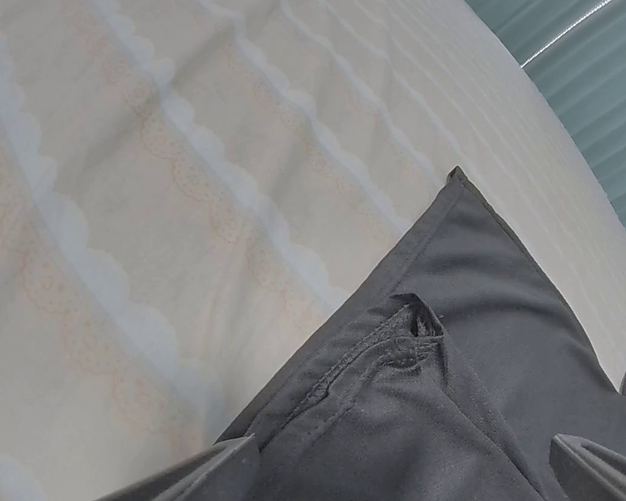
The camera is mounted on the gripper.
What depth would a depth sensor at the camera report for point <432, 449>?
131 mm
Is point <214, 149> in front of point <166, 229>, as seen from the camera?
No
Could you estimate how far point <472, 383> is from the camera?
156 mm
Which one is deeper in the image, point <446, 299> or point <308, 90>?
Point <308, 90>
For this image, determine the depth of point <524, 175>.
367 mm
